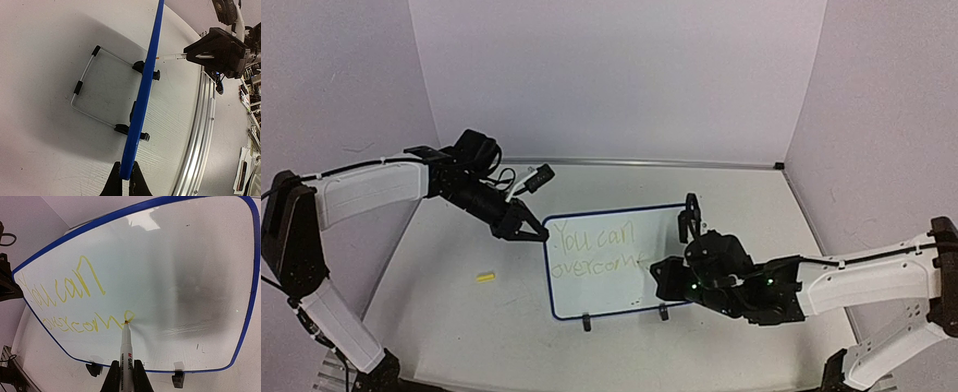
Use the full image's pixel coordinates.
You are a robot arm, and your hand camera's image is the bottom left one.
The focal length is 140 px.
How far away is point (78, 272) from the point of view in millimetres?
125

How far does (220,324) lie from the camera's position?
0.356ft

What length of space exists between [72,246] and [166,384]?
233 mm

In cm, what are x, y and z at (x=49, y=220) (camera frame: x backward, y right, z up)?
(-63.6, -44.6, 41.6)

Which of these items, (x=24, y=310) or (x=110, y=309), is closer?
(x=110, y=309)

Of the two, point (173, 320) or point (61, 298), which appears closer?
point (173, 320)

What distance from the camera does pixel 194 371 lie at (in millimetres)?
162

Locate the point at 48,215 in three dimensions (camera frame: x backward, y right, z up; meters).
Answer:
(-0.627, -0.450, 0.449)

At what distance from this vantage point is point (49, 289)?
157 mm

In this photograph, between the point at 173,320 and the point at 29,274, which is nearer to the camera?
the point at 173,320

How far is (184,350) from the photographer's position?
142 millimetres

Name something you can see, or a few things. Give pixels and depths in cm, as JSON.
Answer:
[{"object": "board", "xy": [175, 257], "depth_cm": 9.0}, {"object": "white marker", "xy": [125, 352], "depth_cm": 10.4}]

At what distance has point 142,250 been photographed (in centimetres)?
9.5

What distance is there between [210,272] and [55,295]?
0.544ft

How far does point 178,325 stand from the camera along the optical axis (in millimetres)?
125

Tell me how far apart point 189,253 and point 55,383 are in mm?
399

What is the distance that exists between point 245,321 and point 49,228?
873mm

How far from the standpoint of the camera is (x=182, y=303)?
4.32 inches
